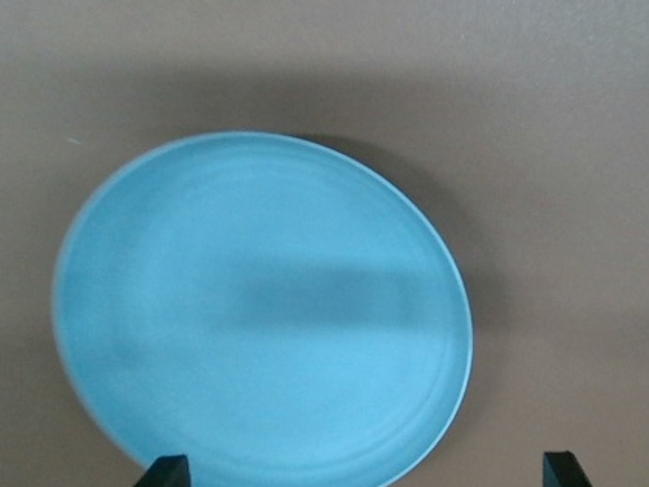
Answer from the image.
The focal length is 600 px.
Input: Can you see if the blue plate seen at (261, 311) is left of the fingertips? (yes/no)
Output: yes
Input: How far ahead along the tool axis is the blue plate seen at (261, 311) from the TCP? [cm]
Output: 14.6 cm forward.
